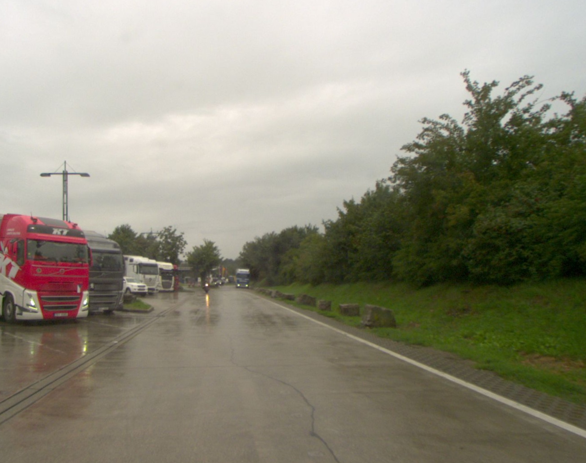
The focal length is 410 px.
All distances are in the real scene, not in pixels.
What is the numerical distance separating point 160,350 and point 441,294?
11469 mm

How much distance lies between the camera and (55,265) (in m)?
12.5

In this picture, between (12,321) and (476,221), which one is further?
(476,221)

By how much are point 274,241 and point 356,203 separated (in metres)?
33.1

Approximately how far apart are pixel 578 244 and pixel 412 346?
5736 millimetres

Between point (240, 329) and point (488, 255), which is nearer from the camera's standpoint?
point (240, 329)

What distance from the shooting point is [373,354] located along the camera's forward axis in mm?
8918

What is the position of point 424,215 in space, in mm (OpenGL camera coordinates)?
(4678, 471, -17202)

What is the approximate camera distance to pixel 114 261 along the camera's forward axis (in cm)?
1776

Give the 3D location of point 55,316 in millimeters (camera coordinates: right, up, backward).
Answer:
(-8048, -2790, -12253)

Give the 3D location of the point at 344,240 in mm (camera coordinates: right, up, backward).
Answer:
(2985, -717, -28420)

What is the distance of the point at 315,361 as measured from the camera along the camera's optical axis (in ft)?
26.7

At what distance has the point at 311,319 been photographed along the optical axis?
1577cm

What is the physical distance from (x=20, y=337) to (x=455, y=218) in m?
14.7

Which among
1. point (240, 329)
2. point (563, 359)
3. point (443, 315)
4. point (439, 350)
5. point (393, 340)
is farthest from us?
point (443, 315)

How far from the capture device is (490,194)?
14.9 metres

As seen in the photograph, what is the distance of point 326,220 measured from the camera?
101 ft

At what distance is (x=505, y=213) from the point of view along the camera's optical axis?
14.4 meters

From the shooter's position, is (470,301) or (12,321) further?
(470,301)

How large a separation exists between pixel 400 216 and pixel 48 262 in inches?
550

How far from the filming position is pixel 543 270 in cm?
1359

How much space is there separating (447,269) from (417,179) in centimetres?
349

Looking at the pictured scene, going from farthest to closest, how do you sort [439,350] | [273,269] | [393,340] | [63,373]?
[273,269] > [393,340] > [439,350] > [63,373]
